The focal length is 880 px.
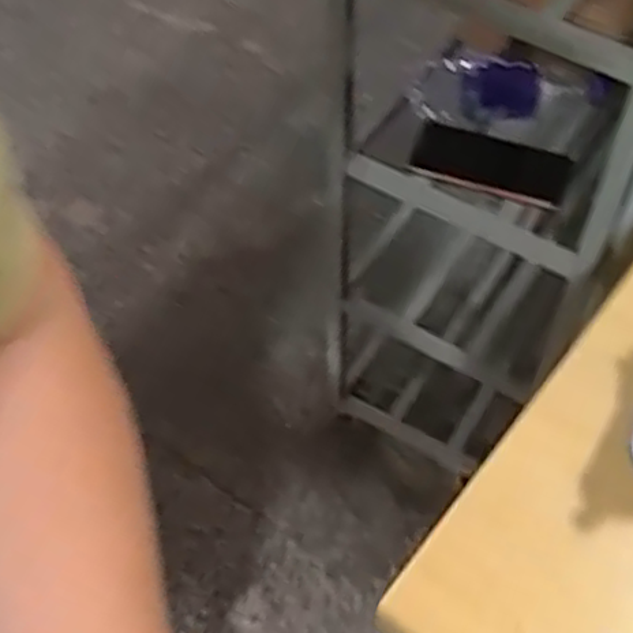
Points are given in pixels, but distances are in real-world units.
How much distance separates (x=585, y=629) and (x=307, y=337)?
3.493 ft

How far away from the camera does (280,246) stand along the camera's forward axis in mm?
1657

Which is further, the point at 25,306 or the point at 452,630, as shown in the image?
the point at 452,630

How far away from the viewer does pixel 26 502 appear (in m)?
0.338

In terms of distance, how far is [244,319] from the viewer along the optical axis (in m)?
1.625

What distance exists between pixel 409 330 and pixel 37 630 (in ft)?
2.634

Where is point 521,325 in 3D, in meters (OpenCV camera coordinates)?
(0.282, 0.012, 1.191)

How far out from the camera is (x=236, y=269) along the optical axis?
1.684m

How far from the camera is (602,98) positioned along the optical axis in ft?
3.073

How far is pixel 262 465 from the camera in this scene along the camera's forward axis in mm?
1406

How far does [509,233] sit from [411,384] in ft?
1.884

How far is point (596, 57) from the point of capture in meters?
0.672

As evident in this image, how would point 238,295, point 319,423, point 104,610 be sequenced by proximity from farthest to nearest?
1. point 238,295
2. point 319,423
3. point 104,610

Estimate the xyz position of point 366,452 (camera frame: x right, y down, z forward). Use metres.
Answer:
(0.080, 0.211, 1.385)

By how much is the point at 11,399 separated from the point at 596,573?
34.0cm

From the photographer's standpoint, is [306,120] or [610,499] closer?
[610,499]

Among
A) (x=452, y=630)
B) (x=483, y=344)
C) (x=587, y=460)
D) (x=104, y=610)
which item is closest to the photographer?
(x=104, y=610)

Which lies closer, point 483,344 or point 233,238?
point 483,344

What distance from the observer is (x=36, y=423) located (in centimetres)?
34.4

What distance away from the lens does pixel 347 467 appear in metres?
1.378

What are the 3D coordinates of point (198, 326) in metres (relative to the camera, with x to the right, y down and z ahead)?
(-0.210, 0.017, 1.648)

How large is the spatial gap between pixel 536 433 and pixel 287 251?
3.730 ft

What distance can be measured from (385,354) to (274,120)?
623mm
